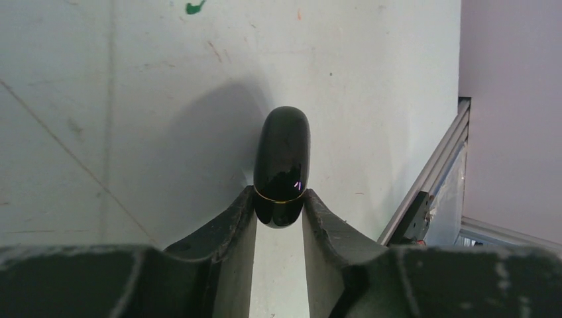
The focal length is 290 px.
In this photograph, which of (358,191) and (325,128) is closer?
(325,128)

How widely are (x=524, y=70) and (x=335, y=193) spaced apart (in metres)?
0.386

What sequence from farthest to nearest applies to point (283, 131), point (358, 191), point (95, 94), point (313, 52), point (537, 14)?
1. point (537, 14)
2. point (358, 191)
3. point (313, 52)
4. point (283, 131)
5. point (95, 94)

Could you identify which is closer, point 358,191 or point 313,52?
point 313,52

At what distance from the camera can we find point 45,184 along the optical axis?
0.088 metres

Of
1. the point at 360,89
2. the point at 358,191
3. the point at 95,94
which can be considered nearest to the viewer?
the point at 95,94

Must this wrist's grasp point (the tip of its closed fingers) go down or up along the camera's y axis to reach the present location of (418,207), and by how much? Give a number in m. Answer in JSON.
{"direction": "down", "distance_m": 0.040}

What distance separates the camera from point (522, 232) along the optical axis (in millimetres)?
554

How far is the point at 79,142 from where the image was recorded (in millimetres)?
93

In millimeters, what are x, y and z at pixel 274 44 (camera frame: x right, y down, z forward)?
(-4, -59, 146)

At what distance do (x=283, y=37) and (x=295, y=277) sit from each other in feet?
0.510

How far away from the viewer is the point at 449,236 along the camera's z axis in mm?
539

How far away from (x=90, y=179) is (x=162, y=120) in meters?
0.032

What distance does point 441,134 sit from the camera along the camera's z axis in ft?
1.302

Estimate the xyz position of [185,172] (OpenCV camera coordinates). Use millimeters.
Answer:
(-42, 6, 123)

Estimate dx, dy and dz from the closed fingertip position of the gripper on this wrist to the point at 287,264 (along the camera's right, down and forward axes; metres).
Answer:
(0.005, 0.052, 0.040)

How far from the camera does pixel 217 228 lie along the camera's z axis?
9.2cm

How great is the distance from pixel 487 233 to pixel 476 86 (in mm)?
323

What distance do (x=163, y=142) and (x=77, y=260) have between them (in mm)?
86

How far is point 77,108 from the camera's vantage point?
9.1cm

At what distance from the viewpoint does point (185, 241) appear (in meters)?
0.081

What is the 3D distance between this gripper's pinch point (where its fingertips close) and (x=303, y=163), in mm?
37

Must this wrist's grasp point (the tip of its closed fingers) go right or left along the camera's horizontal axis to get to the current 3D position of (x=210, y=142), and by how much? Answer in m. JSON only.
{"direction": "left", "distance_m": 0.030}

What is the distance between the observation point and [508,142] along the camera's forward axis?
473mm

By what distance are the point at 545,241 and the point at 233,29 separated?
68.9 cm

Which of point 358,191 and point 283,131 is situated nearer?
point 283,131

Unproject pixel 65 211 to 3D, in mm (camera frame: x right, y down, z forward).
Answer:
(-72, 17, 94)
